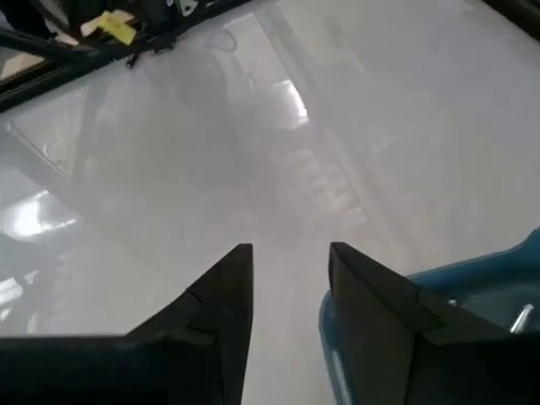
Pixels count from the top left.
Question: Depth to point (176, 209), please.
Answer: 36.0 cm.

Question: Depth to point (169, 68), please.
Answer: 51.2 cm.

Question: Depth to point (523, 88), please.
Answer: 32.5 cm.

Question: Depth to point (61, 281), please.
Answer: 35.0 cm.

